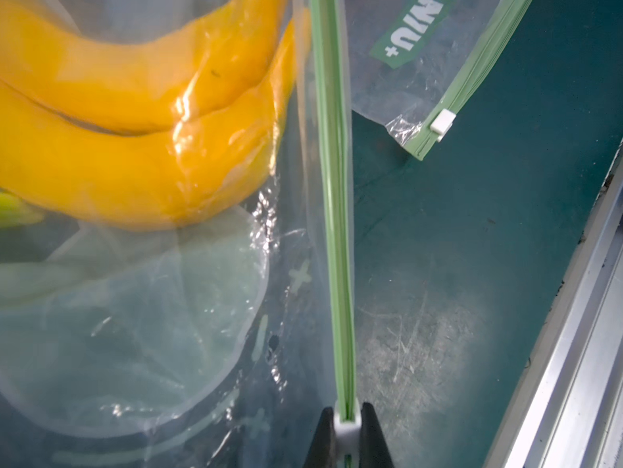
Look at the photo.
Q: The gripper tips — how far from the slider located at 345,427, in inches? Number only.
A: 0.5
